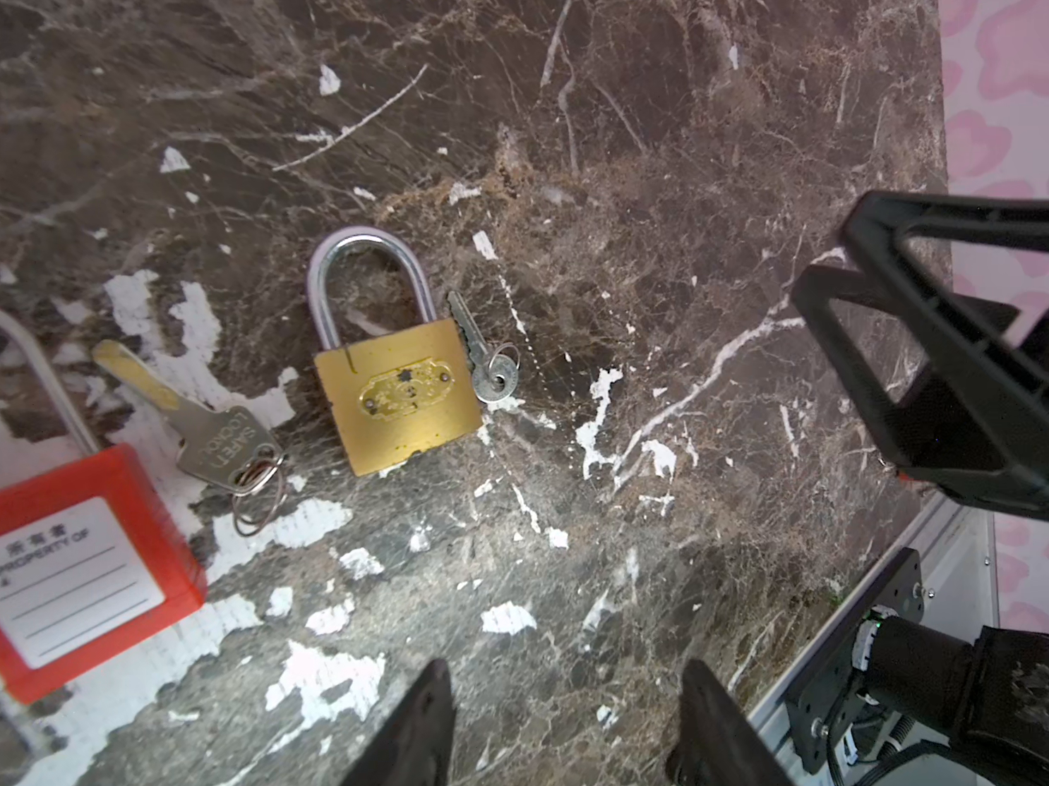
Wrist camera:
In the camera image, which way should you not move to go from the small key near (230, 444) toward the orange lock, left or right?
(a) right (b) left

a

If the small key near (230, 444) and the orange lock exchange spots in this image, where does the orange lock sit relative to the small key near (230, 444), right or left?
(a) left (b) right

b

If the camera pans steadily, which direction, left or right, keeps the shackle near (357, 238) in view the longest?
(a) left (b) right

a

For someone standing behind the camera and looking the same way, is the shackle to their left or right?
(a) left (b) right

a

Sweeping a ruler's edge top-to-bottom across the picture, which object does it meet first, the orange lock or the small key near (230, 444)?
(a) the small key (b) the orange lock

a

